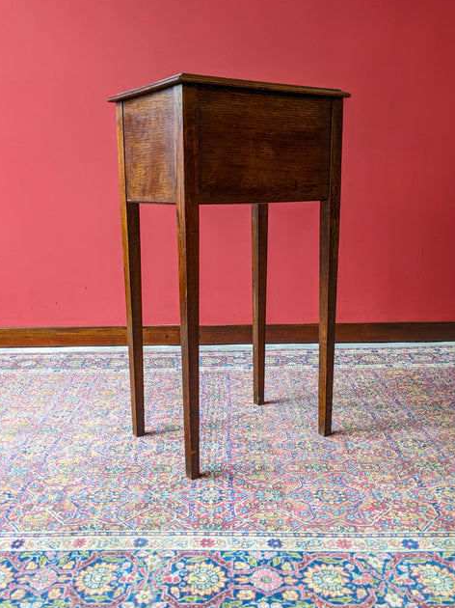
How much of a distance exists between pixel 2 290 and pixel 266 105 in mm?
1511

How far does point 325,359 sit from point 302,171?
49 cm

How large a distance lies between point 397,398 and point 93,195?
1.36 m

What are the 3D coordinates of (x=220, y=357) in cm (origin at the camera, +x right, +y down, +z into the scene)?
(-3, 20, 225)

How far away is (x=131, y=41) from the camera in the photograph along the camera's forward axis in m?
2.20

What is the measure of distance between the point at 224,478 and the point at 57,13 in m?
1.82

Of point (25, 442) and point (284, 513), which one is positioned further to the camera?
point (25, 442)

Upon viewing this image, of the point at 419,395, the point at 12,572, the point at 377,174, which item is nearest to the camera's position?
the point at 12,572

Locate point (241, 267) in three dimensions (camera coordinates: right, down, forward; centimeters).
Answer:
(6, -15, 236)

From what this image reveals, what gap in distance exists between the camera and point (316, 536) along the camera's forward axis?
3.69 ft

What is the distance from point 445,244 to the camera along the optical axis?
2370 mm

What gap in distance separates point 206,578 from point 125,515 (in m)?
0.26

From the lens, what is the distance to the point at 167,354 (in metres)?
2.31

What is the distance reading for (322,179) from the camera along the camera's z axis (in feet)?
4.66

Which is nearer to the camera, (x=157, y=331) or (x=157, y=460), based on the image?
(x=157, y=460)

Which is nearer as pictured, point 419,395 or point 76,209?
point 419,395

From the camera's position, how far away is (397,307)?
94.9 inches

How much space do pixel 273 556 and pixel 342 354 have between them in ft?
4.21

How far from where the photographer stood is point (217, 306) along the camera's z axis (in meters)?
2.39

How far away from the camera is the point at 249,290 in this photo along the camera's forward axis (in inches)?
93.5

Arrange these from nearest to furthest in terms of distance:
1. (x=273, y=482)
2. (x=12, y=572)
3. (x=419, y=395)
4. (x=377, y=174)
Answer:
(x=12, y=572), (x=273, y=482), (x=419, y=395), (x=377, y=174)

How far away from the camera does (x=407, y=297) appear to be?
2.40 metres

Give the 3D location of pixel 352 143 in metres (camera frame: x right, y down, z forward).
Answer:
(0.49, -0.63, 2.28)
